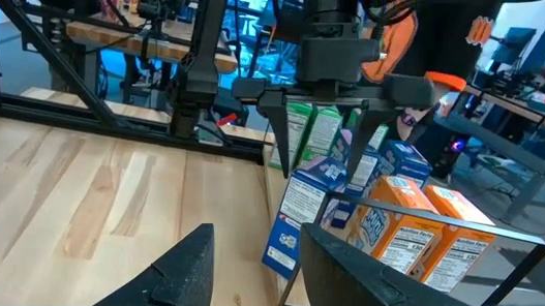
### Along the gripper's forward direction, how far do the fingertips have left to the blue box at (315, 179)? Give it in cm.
20.5 cm.

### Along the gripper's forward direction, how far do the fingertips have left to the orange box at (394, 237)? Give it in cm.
19.1 cm.

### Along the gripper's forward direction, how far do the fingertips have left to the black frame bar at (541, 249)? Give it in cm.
15.7 cm.

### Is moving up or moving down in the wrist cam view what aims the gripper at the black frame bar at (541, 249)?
Down.

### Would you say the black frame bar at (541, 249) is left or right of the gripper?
Right.

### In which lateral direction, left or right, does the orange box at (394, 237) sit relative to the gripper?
Right.

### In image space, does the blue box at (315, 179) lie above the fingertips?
Yes.

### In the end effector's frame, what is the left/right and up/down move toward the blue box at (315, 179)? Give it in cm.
6.7 cm to the right and 5.3 cm down.

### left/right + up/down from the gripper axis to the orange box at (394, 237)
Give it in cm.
14.5 cm to the right and 10.7 cm down.

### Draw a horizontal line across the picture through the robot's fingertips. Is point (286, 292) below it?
Yes.

